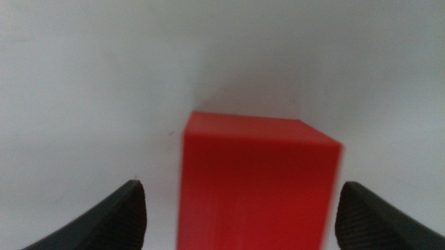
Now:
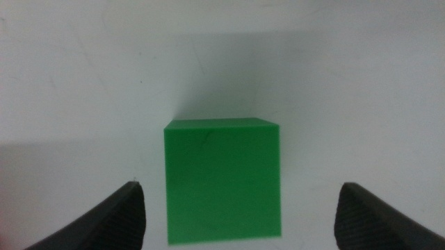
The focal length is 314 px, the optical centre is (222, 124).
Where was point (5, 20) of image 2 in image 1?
out of view
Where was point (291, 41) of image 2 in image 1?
out of view
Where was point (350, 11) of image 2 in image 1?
out of view
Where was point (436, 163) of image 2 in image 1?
out of view
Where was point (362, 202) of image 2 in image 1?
on the gripper
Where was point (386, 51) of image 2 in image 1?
out of view
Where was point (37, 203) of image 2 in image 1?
[338, 94]
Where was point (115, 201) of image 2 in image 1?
on the gripper
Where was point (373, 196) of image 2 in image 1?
on the gripper
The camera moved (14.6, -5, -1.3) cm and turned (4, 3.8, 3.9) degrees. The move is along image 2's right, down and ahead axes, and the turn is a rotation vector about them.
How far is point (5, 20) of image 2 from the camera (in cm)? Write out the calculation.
Same point in image 1: out of view, so can't triangulate
Depth by eye ≈ 16.0 cm
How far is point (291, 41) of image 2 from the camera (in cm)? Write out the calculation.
Same point in image 1: out of view, so can't triangulate
Depth by eye ≈ 17.8 cm
